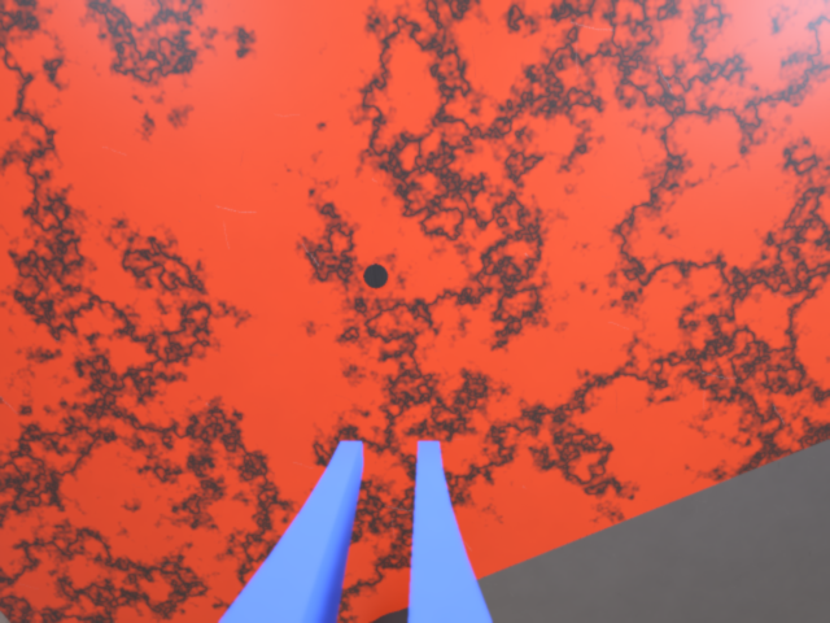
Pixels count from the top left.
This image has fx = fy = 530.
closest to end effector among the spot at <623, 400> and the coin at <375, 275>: coin at <375, 275>
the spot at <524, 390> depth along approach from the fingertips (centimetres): 27.5
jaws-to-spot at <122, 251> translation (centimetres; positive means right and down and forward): -21.7, -0.4, +27.0
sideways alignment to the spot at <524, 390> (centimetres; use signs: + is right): +8.5
